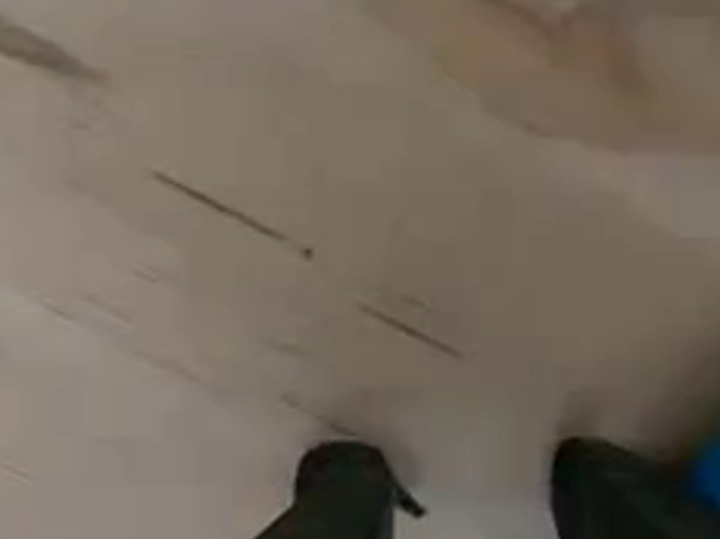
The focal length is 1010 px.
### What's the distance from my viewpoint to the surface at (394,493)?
99 mm

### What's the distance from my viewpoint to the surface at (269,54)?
92 mm

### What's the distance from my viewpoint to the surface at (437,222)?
98 mm

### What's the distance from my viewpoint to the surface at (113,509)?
109 mm

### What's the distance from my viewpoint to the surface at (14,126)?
94 mm

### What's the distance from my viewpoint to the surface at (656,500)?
86 mm

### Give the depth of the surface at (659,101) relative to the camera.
93 mm

